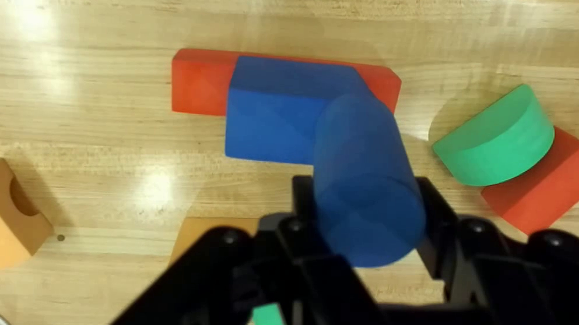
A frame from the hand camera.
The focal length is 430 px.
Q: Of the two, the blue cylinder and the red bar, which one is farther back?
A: red bar
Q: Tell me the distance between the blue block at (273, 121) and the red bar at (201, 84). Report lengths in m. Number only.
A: 0.083
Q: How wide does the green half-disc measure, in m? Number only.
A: 0.053
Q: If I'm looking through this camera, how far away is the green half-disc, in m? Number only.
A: 0.293
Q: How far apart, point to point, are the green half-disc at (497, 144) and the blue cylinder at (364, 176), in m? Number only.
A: 0.197
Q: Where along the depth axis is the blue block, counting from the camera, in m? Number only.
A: 0.209
